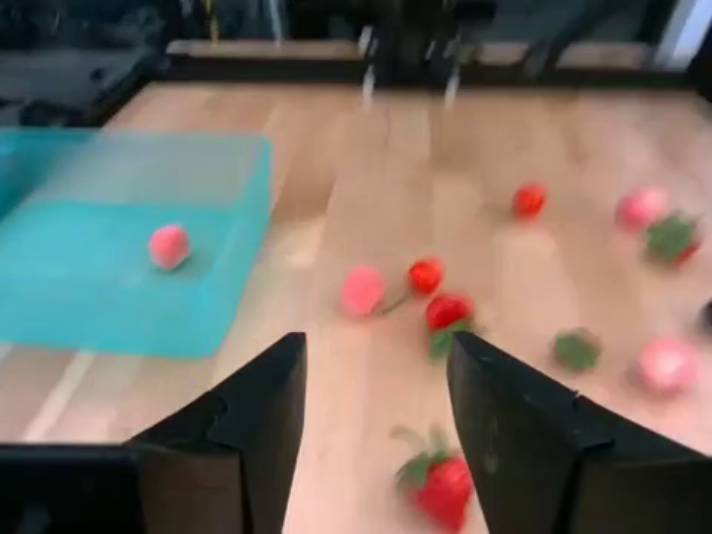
How far back from the lens is pixel (x=275, y=181)? Use a full sentence.
The camera is separated from pixel (x=275, y=181) by 18.2 in.
What's farther from the viewpoint: pixel (x=146, y=94) or pixel (x=138, y=24)? Use a full sentence.
Comparing pixel (x=138, y=24) and pixel (x=146, y=94), the more distant object is pixel (x=138, y=24).
What's the 3D distance pixel (x=61, y=165) to pixel (x=289, y=408)? Use a full sentence.
Going straight from pixel (x=61, y=165) to pixel (x=289, y=408) covers 16.9 in.
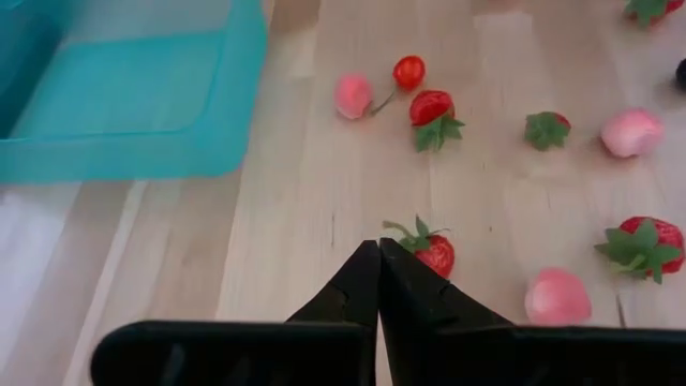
How far back from the lens is pixel (x=431, y=52)? Use a full sentence.
The camera is separated from pixel (x=431, y=52) by 11.5 in.
What's farther from the viewpoint: pixel (x=555, y=297) or pixel (x=128, y=21)? Use a full sentence.
Comparing pixel (x=128, y=21) and pixel (x=555, y=297), the more distant object is pixel (x=128, y=21).
What's the 3D distance pixel (x=165, y=26) to pixel (x=64, y=77)? Use a full sentence.
Going straight from pixel (x=165, y=26) to pixel (x=64, y=77) covers 4.8 in.
